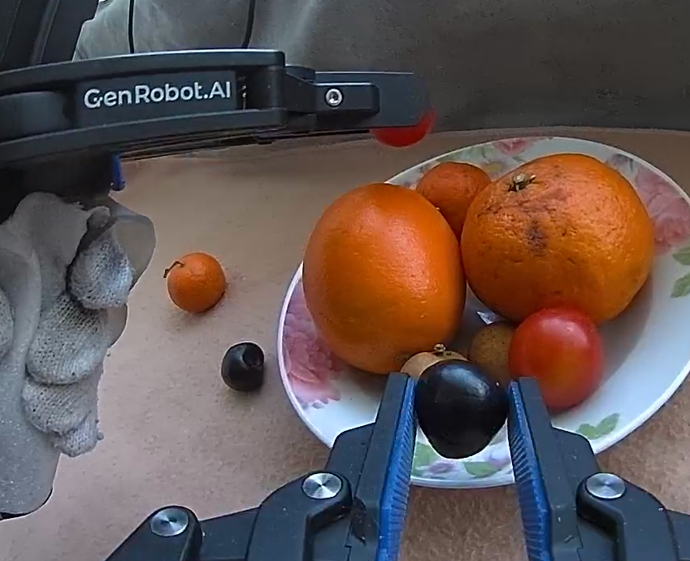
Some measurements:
How far away does the dark purple grape-like fruit @ (462,410) sit from the point where this was shot? Answer in a sentence. It's roughly 11.2 centimeters from the lens.
Where in the image can you see a loose small mandarin? (195,281)
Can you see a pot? nope
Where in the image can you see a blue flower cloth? I can't see the blue flower cloth here.
